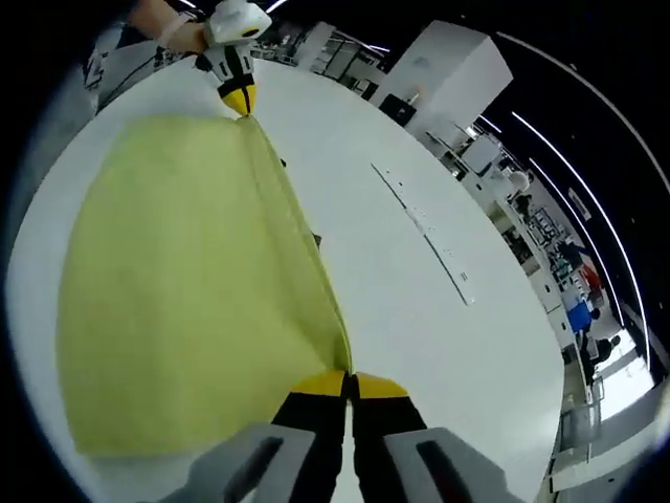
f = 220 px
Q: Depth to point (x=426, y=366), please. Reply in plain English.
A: Roughly 17.1 cm from the viewpoint.
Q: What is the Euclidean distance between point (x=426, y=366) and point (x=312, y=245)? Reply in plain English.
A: Estimated: 14.2 cm.
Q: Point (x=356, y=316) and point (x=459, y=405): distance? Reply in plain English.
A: It's about 13.7 cm.
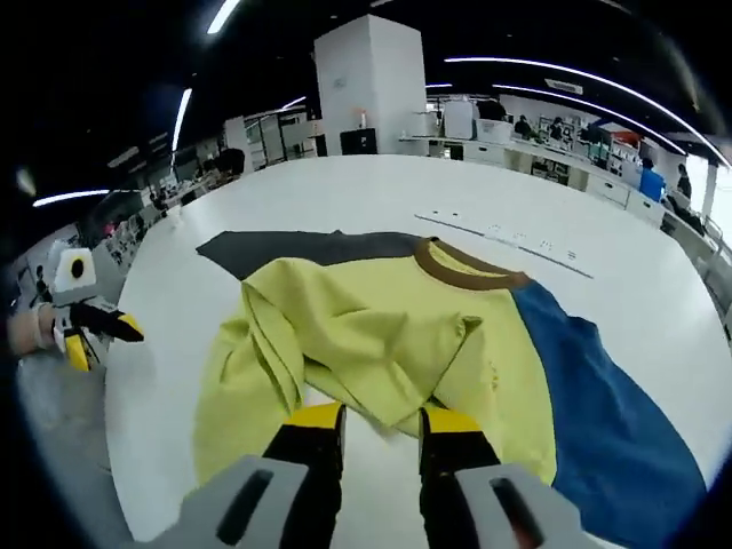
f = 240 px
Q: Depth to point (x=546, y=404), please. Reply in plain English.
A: Roughly 12.1 cm from the viewpoint.
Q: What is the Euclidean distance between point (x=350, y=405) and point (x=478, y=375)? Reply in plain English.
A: Estimated: 8.2 cm.
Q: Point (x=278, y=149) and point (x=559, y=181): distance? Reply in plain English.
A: It's about 626.4 cm.
